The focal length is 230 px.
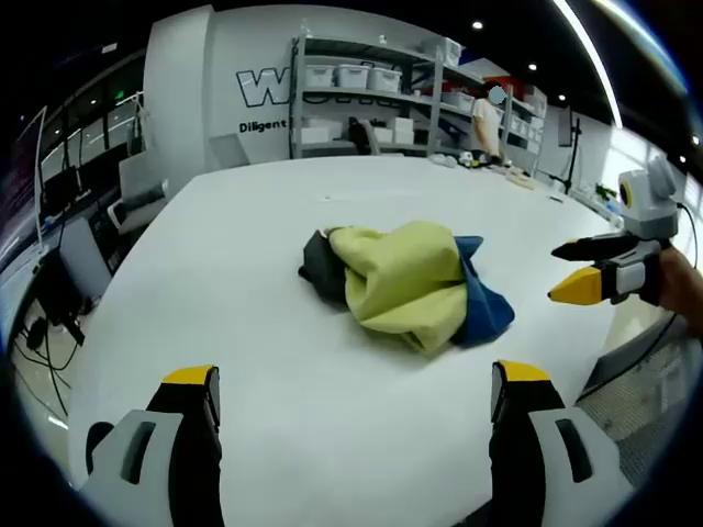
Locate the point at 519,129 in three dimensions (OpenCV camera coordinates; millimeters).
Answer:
(2646, -2196, 2640)

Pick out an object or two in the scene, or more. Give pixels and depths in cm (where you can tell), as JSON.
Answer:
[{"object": "person", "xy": [483, 115]}, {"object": "white table", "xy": [275, 395], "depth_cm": 16.5}]

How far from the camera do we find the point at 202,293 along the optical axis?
0.838 feet

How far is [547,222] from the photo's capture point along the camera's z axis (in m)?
0.567

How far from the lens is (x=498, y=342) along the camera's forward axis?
0.216 metres

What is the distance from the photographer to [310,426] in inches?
5.76

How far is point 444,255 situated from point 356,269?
0.092 metres

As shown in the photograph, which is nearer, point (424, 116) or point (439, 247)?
point (439, 247)

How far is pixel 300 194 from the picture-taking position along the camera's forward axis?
55.9 cm

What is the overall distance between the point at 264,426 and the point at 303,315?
12.7cm

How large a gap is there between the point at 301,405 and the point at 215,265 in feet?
0.816

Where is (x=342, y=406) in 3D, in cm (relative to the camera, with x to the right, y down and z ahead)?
(-1.2, 11.6, 16.3)

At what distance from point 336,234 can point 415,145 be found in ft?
8.128

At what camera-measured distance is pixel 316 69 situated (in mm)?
1537

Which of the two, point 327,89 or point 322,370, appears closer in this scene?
point 322,370

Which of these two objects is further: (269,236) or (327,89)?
(327,89)

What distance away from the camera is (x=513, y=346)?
0.210m

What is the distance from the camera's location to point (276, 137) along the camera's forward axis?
2.232 metres
